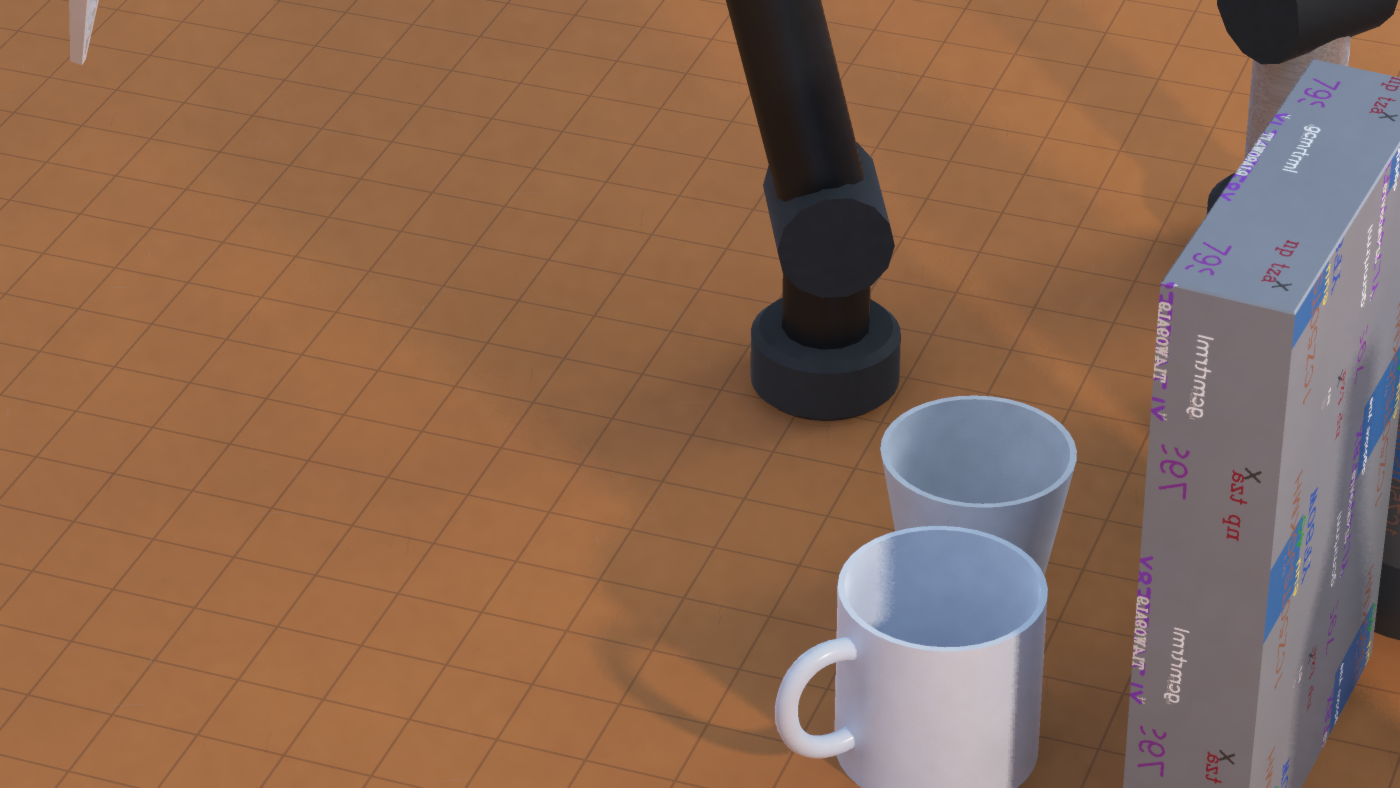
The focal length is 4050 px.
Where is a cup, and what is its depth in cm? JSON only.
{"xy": [980, 469], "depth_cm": 191.2}
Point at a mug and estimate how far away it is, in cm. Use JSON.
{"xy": [930, 690], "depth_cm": 173.6}
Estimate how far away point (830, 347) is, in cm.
201.2
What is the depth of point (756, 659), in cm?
186.2
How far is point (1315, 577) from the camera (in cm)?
170.3
